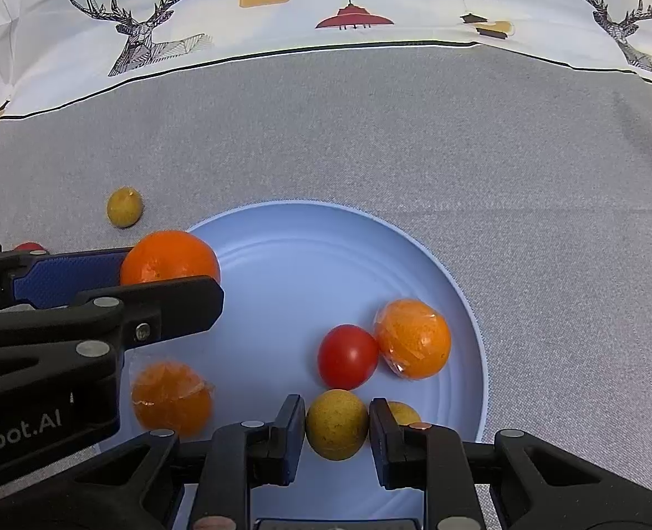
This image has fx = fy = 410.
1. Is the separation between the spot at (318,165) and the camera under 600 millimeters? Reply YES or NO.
YES
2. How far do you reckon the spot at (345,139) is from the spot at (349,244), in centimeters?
The distance from the spot at (345,139) to the spot at (349,244) is 10.4 centimeters.
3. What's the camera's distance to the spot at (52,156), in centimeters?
The distance from the camera to the spot at (52,156) is 33.3 centimeters.
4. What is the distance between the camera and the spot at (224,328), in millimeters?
The spot at (224,328) appears at a camera distance of 227 millimeters.
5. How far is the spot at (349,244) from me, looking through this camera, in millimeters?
The camera sees the spot at (349,244) at a depth of 241 millimeters.
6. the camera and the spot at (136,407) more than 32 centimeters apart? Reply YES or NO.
NO
